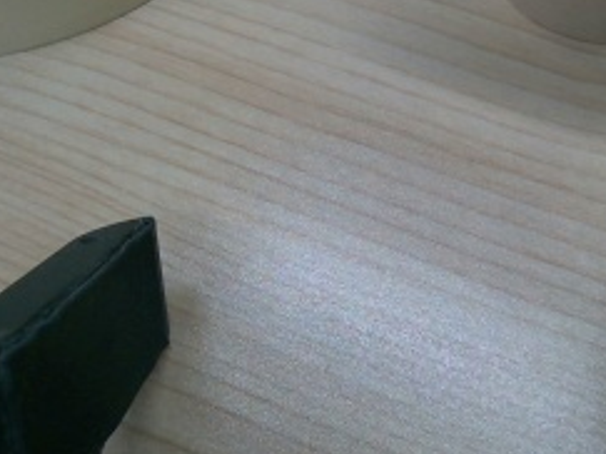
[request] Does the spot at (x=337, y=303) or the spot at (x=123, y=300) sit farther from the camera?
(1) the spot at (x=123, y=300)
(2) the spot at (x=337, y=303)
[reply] 2
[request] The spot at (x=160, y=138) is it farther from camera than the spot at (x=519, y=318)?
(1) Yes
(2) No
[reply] 1
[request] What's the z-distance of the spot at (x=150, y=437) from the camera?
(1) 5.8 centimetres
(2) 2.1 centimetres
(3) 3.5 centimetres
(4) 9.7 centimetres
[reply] 4
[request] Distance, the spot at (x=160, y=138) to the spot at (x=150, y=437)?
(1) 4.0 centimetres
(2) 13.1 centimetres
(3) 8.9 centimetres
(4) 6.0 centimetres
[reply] 4
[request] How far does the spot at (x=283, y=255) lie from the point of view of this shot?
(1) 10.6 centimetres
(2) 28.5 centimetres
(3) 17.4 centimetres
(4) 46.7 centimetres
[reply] 1
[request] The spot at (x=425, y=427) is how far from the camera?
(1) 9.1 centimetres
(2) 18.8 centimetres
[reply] 1
